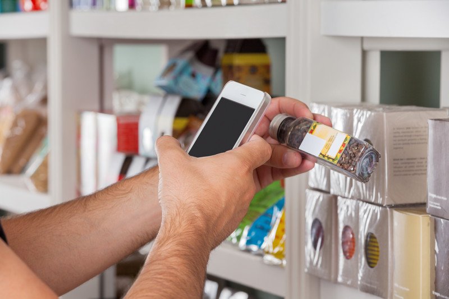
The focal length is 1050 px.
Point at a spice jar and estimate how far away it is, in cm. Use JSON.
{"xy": [326, 146], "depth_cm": 133.9}
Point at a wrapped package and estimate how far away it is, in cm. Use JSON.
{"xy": [374, 249], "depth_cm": 142.5}
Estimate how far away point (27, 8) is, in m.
2.257
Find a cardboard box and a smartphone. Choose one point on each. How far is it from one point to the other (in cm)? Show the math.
Cardboard box: pixel (321, 235), depth ~ 151.6 cm
Smartphone: pixel (229, 120), depth ~ 140.9 cm
Difference across the image ~ 21.0 cm
Depth difference = 151.6 - 140.9 = 10.7 cm
Straight-line distance = sqrt(difference across the image**2 + depth difference**2) = sqrt(21.0**2 + 10.7**2) = 23.6 cm
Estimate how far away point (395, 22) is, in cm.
140.2
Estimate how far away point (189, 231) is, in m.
1.240
